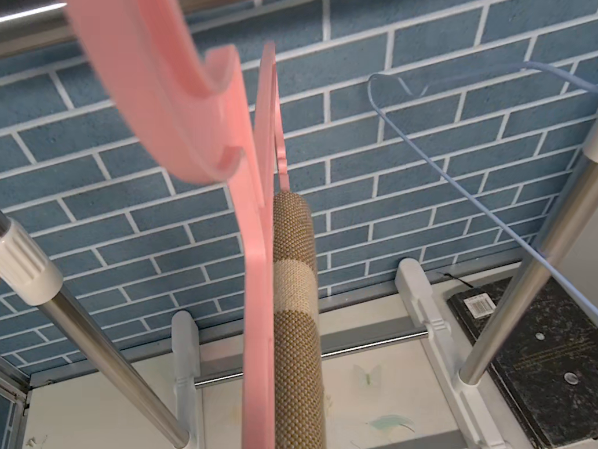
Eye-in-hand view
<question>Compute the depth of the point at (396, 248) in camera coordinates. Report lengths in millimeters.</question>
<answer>~620 mm</answer>
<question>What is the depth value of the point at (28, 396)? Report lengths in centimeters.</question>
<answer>~57.2 cm</answer>
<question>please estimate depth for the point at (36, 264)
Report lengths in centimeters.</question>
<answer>~21.9 cm</answer>
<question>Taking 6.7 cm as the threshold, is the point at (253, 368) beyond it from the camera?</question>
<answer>yep</answer>
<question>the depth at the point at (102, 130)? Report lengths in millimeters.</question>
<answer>~379 mm</answer>
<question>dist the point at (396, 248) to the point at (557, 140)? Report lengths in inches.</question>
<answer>~9.2 in</answer>
